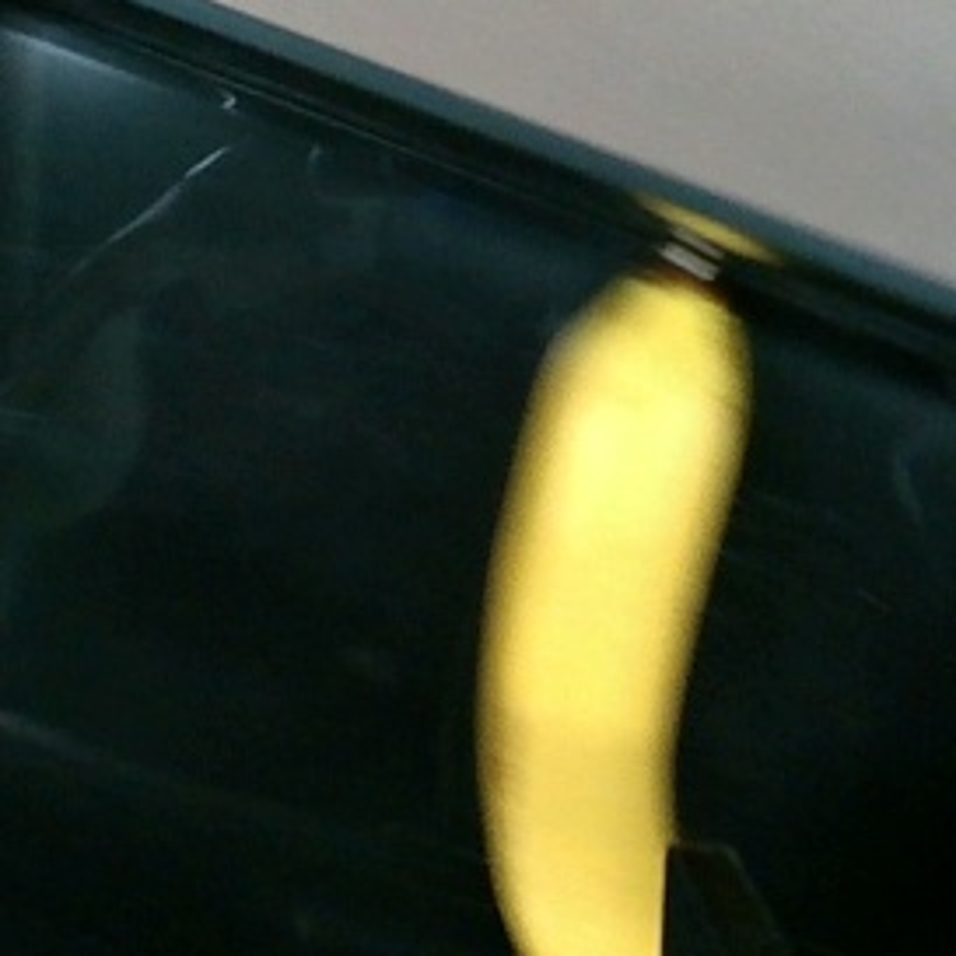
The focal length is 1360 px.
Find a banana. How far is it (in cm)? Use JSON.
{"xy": [635, 425], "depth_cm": 24.9}
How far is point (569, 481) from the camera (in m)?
0.25
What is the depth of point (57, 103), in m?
0.29
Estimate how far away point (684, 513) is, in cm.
25.0
